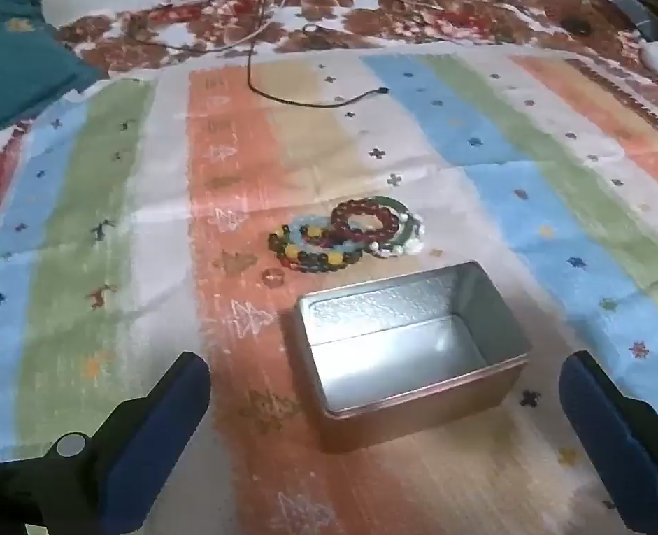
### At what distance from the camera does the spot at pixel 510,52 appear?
Approximately 818 mm.

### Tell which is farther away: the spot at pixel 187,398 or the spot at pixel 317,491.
The spot at pixel 317,491.

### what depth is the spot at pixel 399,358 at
Approximately 328 mm.

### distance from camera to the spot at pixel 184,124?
Approximately 565 mm.

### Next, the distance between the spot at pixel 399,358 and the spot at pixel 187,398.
Approximately 245 mm.

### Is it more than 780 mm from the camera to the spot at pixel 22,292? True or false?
False.

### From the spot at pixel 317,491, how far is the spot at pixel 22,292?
Approximately 348 mm.

